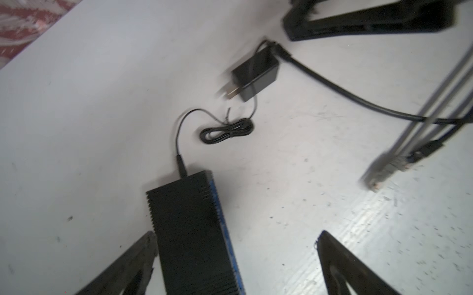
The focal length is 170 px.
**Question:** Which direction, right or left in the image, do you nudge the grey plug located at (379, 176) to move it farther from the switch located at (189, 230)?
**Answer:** Right.

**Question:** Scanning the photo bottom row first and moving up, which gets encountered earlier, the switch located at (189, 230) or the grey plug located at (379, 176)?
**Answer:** The switch.

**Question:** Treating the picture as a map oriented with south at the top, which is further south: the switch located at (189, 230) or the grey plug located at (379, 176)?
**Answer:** The grey plug.

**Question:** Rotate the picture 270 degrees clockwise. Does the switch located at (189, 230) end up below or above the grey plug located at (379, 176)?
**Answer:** Below.

